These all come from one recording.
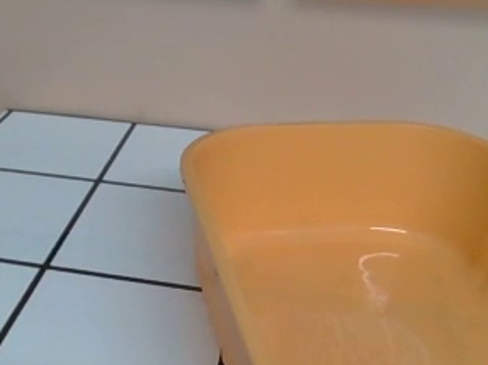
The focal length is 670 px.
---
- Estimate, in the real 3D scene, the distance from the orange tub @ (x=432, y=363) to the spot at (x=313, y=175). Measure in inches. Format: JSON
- {"result_in": 4.6}
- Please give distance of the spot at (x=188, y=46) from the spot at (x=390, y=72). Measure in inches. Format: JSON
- {"result_in": 5.5}
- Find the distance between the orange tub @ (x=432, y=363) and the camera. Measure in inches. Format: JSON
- {"result_in": 11.6}
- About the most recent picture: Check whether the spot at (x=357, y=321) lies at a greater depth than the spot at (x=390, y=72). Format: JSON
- {"result": false}
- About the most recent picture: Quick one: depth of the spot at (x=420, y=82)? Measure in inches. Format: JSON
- {"result_in": 18.9}
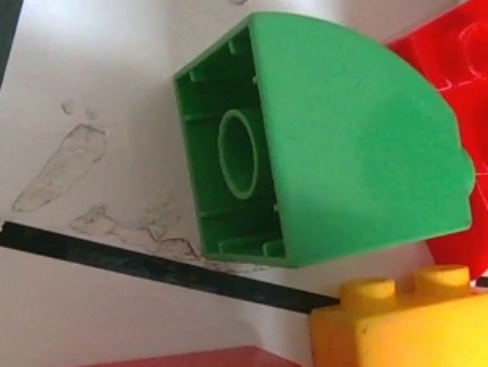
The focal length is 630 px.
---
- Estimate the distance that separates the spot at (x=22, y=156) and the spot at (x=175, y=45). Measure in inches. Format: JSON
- {"result_in": 1.2}
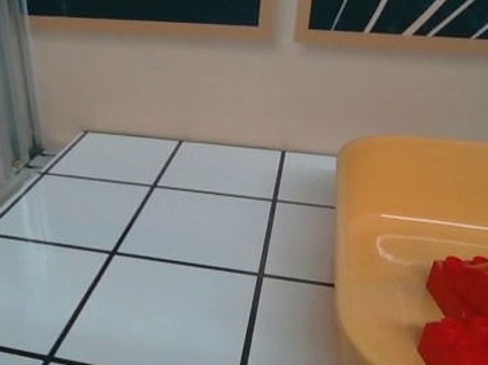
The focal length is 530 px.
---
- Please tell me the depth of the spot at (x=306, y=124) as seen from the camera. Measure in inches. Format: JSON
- {"result_in": 19.7}
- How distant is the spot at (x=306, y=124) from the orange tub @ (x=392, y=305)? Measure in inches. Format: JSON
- {"result_in": 8.8}
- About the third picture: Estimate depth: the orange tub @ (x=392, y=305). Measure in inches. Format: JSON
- {"result_in": 12.5}
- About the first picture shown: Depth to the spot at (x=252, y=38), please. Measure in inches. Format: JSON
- {"result_in": 18.8}
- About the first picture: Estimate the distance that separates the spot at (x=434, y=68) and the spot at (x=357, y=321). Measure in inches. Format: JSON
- {"result_in": 8.8}
